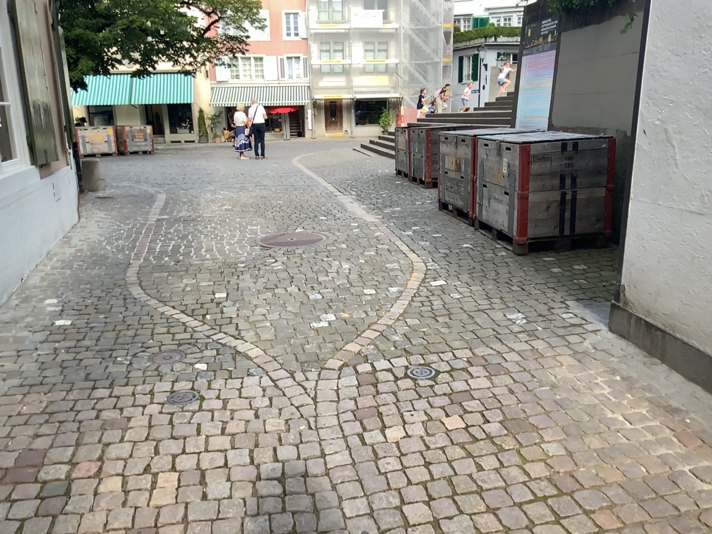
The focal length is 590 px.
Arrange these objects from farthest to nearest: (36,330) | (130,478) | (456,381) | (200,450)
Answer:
(36,330) > (456,381) > (200,450) > (130,478)

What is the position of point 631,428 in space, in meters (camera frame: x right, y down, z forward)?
(1.17, 0.67, 2.45)

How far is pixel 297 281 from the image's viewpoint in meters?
4.57

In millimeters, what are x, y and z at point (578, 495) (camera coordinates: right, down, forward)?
(802, 799, 2072)

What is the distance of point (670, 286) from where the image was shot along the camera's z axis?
288cm

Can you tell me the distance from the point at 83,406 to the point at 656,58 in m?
3.24

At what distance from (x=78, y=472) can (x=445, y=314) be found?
231cm

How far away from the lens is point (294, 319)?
3822 millimetres

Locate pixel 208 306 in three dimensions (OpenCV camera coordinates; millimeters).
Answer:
(-973, 266, 4062)

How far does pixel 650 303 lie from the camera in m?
3.02

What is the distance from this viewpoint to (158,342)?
11.4 feet

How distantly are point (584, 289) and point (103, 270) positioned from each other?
12.3 feet

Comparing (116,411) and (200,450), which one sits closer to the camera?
(200,450)

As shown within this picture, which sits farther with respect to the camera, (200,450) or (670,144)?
(670,144)

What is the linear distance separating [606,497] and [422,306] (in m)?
2.05

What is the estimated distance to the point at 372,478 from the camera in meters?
2.24

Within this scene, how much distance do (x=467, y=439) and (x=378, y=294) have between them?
191 cm

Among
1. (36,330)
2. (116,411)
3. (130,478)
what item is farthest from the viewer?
(36,330)

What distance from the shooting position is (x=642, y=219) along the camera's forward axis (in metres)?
3.05

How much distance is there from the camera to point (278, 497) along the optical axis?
84.0 inches

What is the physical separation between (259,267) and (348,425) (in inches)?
100

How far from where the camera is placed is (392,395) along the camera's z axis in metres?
2.83

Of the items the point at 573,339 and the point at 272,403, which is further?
the point at 573,339
